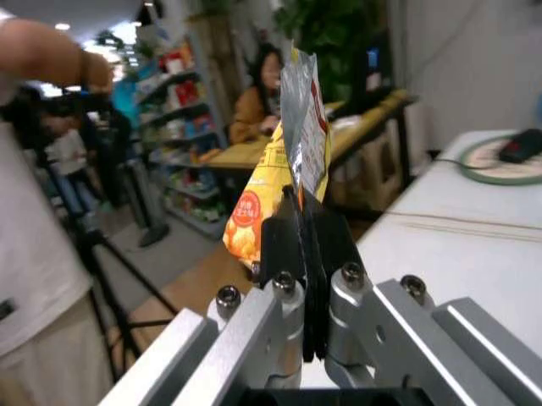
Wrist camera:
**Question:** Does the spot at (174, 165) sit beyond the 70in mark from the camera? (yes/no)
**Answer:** yes

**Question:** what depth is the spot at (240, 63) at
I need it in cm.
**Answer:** It's about 353.8cm away.

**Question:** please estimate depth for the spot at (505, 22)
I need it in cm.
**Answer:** Roughly 187.1cm from the viewpoint.

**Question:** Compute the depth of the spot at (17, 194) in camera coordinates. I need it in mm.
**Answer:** Approximately 687mm.

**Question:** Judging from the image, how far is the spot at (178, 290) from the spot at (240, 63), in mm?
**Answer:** It comes to 2303mm.

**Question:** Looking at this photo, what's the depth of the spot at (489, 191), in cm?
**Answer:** Looks like 54.8cm.

